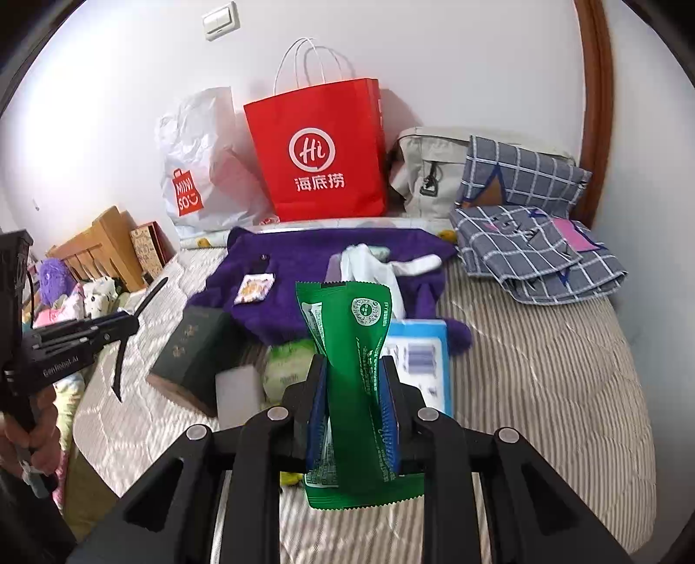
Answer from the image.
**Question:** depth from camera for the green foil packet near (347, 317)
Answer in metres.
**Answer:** 0.127 m.

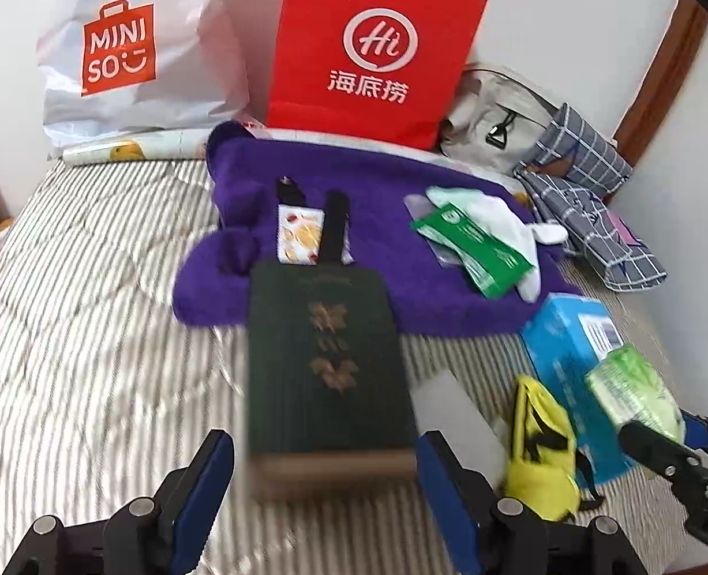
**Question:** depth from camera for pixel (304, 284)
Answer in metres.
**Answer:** 0.187 m.

